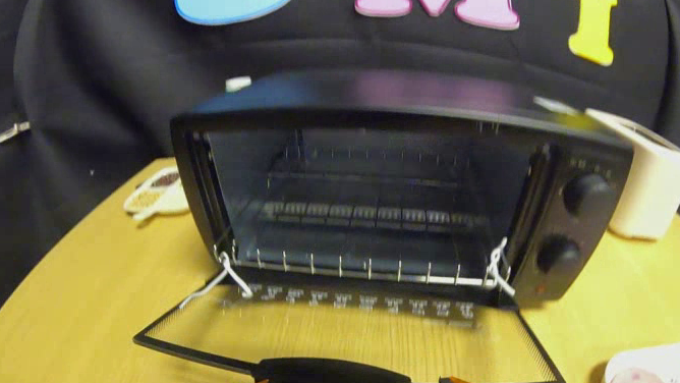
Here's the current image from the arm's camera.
Where along the depth axis is the wooden table at (x=91, y=317), counting from the camera? 273 mm.
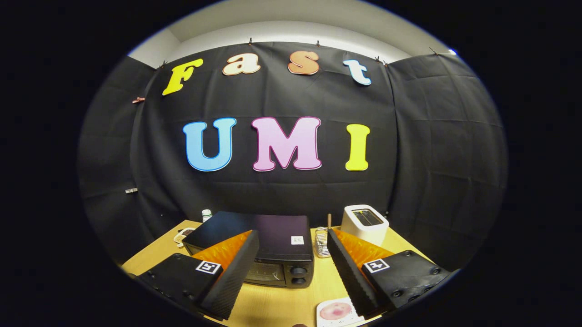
Where along the depth axis is the toaster oven at (x=268, y=252), counting from the camera? 263 mm.
